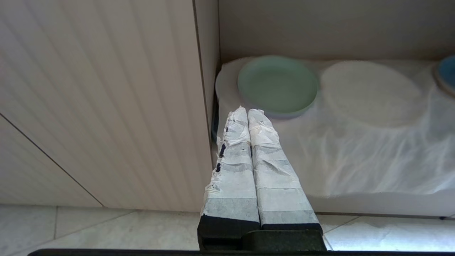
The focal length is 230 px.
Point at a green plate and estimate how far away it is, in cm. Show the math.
Location: (277, 84)
Endpoints: (238, 77), (315, 96)
Size in pixels = √((315 − 238)² + (96 − 77)²) = 79 px
Actual size ≈ 19.6 cm
Depth = focal length × actual size ÷ size in pixels = 230 × 19.6 ÷ 79 = 57.1 cm
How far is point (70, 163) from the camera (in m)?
0.581
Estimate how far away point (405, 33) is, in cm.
67.0
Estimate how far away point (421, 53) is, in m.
0.716
